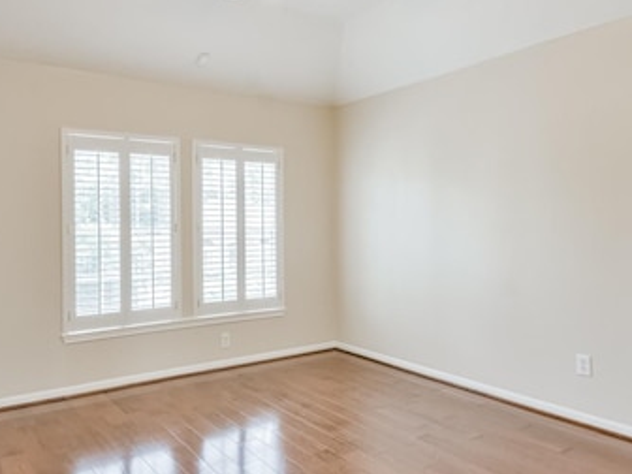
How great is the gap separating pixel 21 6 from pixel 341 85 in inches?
112

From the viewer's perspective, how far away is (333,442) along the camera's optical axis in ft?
10.6

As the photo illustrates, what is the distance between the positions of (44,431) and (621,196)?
153 inches

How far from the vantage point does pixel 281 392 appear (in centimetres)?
414

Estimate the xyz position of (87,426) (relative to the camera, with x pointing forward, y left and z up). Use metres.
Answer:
(3.36, 1.52, -1.24)

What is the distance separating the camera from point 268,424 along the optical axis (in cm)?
349

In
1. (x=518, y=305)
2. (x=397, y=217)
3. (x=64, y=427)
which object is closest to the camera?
(x=64, y=427)

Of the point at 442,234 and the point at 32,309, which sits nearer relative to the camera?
the point at 32,309

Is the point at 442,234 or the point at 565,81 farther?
the point at 442,234

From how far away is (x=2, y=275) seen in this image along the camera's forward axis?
142 inches

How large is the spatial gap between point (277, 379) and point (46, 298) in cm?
197

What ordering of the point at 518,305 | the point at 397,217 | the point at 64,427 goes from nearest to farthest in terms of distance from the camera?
1. the point at 64,427
2. the point at 518,305
3. the point at 397,217

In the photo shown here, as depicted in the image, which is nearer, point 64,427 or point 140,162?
point 64,427

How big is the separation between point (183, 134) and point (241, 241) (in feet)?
3.62

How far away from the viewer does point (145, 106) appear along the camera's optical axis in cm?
422

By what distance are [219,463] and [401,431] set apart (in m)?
1.19

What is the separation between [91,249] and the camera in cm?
394

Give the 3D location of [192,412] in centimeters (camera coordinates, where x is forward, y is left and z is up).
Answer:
(366, 88, -124)

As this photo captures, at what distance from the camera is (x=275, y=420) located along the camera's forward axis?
11.7 ft

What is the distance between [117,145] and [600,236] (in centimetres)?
350

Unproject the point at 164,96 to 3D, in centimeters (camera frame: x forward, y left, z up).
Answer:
(432, 129, 118)

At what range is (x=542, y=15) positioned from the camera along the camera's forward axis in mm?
3518

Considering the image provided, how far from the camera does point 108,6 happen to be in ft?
11.3
